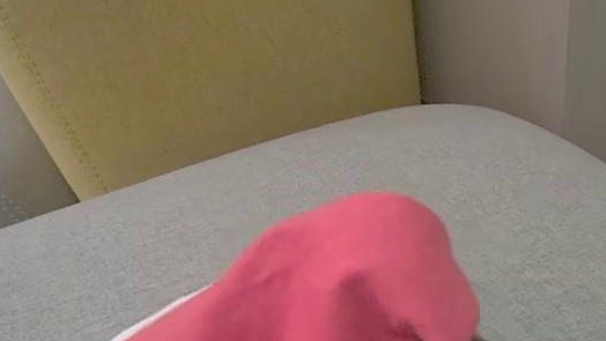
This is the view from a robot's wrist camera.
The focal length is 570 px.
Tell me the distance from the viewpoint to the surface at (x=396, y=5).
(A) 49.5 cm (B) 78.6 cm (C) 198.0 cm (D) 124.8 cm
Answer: (A)
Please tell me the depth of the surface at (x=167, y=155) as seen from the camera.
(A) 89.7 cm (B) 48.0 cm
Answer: (B)
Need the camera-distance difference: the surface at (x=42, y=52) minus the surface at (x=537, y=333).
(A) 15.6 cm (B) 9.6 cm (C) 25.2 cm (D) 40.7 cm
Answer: (C)
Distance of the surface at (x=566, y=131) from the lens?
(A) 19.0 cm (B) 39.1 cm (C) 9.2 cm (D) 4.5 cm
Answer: (B)
